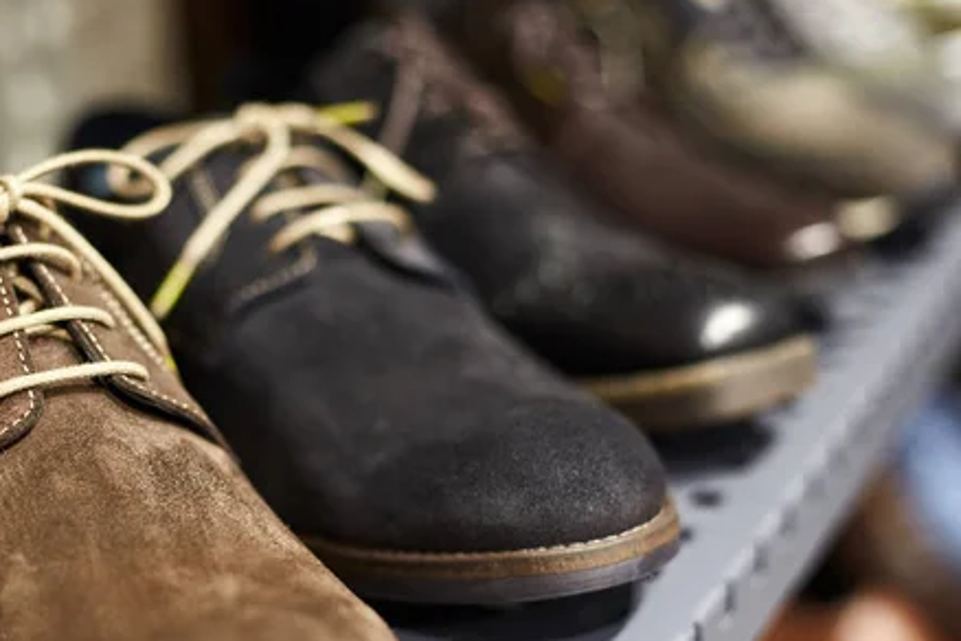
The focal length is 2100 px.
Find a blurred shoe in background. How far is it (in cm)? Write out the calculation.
Position in the image: (569, 251)
Edge pixels: (332, 53), (762, 409)
Size in the image = √((762 − 332)² + (409 − 53)²) = 558 px
True size ≈ 20.0 cm
Distance from the camera = focal length × true size / size in the image = 2100 × 20.0 / 558 = 75.3 cm
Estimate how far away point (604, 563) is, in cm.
59.1
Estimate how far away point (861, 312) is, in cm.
87.6
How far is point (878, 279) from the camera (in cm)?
92.0
